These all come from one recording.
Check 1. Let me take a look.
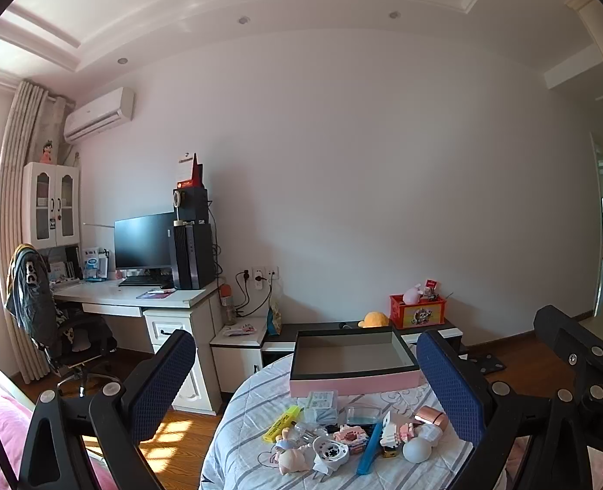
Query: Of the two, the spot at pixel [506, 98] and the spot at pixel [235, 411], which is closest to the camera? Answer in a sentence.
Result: The nearer to the camera, of the spot at pixel [506, 98] and the spot at pixel [235, 411], is the spot at pixel [235, 411].
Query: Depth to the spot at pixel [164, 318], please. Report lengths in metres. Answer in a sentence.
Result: In this image, the depth of the spot at pixel [164, 318] is roughly 1.21m.
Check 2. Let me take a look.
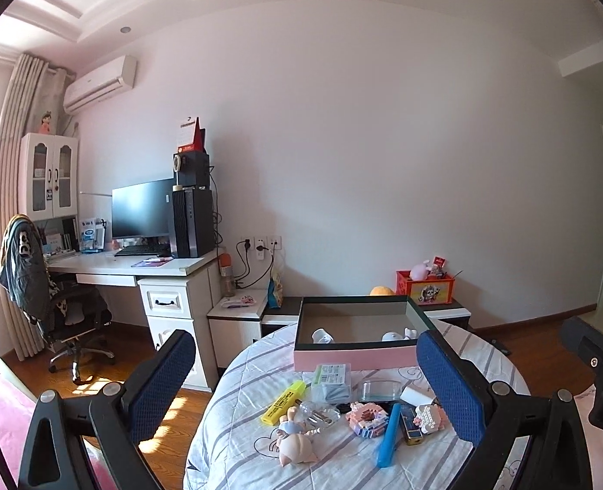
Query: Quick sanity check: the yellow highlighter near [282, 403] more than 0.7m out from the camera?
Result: No.
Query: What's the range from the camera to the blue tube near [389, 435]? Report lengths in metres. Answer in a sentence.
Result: In camera coordinates, the blue tube near [389, 435] has a depth of 0.26m.
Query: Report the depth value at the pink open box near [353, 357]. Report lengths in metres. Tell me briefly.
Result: The depth of the pink open box near [353, 357] is 0.44m.
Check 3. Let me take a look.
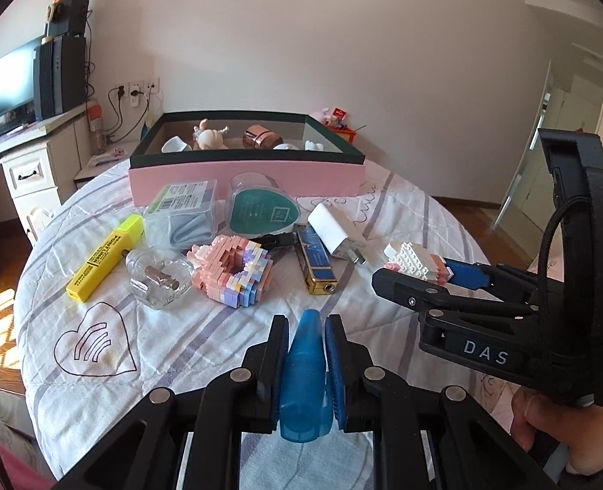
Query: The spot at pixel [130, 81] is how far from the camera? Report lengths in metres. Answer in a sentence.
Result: The spot at pixel [130, 81] appears at a camera distance of 0.97m.
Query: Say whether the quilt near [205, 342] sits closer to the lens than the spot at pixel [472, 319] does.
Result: No.
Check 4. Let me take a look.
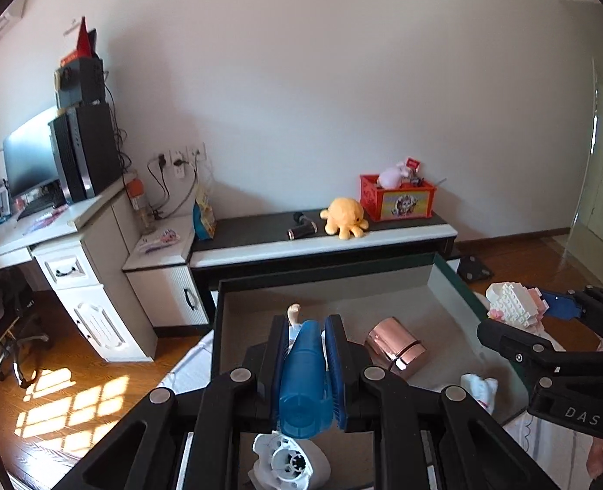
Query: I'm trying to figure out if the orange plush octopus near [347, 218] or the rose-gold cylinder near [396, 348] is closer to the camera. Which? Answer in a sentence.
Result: Of the orange plush octopus near [347, 218] and the rose-gold cylinder near [396, 348], the shallower in depth is the rose-gold cylinder.
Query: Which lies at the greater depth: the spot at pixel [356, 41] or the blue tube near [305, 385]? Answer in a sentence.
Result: Comparing how far the spot at pixel [356, 41] and the blue tube near [305, 385] are from the camera, the farther is the spot at pixel [356, 41].
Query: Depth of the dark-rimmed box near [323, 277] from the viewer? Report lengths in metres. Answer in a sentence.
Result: From the lens, the dark-rimmed box near [323, 277] is about 0.31m away.
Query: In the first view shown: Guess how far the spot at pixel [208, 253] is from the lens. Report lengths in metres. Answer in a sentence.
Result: Along the camera's viewing axis, the spot at pixel [208, 253] is 1.58m out.
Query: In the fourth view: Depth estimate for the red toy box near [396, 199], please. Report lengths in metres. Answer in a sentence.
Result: Relative to the camera, the red toy box near [396, 199] sits at a depth of 1.15m.
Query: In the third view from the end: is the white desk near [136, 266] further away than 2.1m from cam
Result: No.
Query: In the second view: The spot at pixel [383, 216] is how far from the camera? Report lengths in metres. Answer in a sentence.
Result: The camera sees the spot at pixel [383, 216] at a depth of 1.59m.
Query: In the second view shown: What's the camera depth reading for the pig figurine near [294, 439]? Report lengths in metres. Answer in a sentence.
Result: The pig figurine near [294, 439] appears at a camera distance of 0.26m.
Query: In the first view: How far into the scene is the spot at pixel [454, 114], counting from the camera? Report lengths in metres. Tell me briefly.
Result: The spot at pixel [454, 114] is at a depth of 1.59m.
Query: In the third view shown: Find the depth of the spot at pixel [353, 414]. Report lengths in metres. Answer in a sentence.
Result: Along the camera's viewing axis, the spot at pixel [353, 414] is 0.06m out.
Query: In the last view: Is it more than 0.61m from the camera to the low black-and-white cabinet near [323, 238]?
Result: Yes.
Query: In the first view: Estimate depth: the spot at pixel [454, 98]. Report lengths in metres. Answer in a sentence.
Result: The spot at pixel [454, 98] lies at roughly 1.58m from the camera.
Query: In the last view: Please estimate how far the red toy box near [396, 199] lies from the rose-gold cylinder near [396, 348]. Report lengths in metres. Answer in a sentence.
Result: Measured in 3D, the distance from the red toy box near [396, 199] to the rose-gold cylinder near [396, 348] is 1.04m.
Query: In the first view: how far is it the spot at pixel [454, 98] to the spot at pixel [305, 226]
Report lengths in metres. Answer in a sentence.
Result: Measured in 3D, the distance from the spot at pixel [454, 98] to the spot at pixel [305, 226] is 1.54m.
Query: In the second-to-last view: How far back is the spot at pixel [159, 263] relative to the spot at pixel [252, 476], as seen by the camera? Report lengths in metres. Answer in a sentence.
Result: From the camera, the spot at pixel [159, 263] is more distant than the spot at pixel [252, 476] by 0.09m.
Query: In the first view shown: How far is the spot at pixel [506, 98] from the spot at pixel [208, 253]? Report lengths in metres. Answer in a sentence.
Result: The segment joining the spot at pixel [506, 98] and the spot at pixel [208, 253] has a length of 2.70m.
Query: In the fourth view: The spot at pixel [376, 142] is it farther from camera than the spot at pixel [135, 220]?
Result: Yes.
